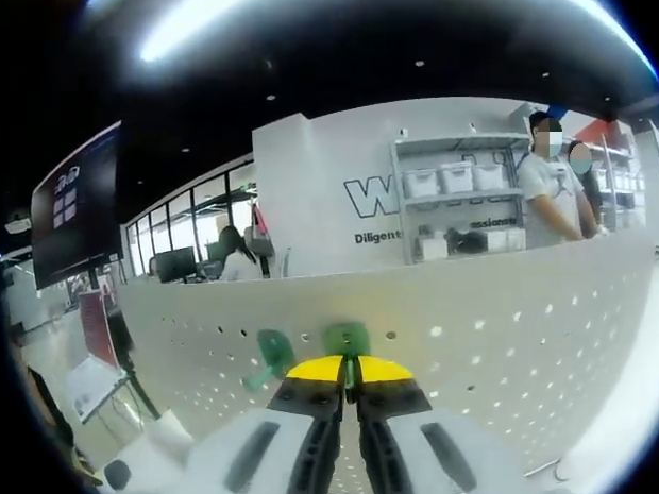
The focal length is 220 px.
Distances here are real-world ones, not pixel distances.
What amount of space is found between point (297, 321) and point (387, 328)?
0.053 meters

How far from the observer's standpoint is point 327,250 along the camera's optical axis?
2750 millimetres

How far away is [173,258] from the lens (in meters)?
2.238

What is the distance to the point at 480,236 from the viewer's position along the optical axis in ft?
6.075

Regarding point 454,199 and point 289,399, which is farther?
point 454,199

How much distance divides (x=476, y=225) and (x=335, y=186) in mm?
1725

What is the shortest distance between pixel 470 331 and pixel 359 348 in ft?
0.210

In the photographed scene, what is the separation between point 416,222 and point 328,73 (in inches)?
74.13

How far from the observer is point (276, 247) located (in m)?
2.739

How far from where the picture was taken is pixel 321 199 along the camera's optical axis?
2655mm

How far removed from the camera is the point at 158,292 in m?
0.177

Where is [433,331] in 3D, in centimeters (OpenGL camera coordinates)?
(5.6, -4.6, -10.6)

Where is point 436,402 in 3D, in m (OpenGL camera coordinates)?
(0.070, -0.105, -0.112)

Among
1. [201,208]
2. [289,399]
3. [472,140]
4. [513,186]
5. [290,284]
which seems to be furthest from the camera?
[201,208]

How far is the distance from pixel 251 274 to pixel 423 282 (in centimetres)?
196.9

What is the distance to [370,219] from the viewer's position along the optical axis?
8.403 feet

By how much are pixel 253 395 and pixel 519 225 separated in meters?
2.947

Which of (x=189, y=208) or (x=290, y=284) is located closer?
(x=290, y=284)

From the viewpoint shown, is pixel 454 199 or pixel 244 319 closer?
pixel 244 319

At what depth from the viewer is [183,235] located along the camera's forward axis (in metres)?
4.251

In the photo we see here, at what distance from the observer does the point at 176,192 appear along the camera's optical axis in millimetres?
4155

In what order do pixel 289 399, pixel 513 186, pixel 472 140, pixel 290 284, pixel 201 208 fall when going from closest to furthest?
pixel 289 399, pixel 290 284, pixel 472 140, pixel 513 186, pixel 201 208

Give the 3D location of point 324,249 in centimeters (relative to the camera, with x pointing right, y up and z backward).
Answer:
(-5.8, -2.6, -274.5)
